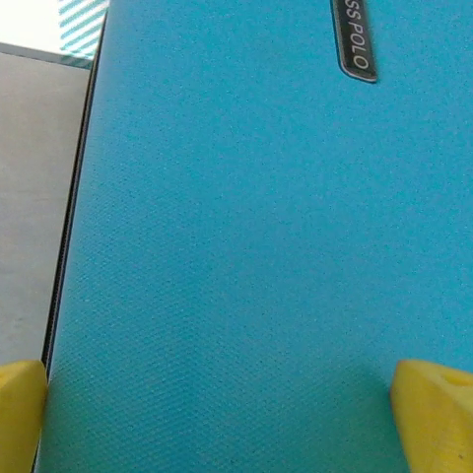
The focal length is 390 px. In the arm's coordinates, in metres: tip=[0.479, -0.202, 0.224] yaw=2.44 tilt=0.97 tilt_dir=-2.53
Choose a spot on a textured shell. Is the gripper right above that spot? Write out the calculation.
Textured shell: at (253, 246)
Going straight down, the gripper lands at: (220, 384)
Gap right in the image ≈ 0.007 m
Gap up in the image ≈ 0.033 m
Image right, in the arm's axes = (cos(yaw), sin(yaw)) = (cos(2.44), sin(2.44)) = (-0.764, 0.645)
Image up, in the arm's axes = (-sin(yaw), cos(yaw)) = (-0.645, -0.764)
Move = gap right × image right + gap up × image up = 0.007 × (-0.764, 0.645) + 0.033 × (-0.645, -0.764) = (-0.027, -0.021) m
Goal = tip + move = (0.479, -0.202) + (-0.027, -0.021) = (0.452, -0.223) m
Distance to move = √((-0.027)² + (-0.021)²) = 0.034 m
Lined up (within 0.02 m)? 0.034 ≥ 0.02, so no
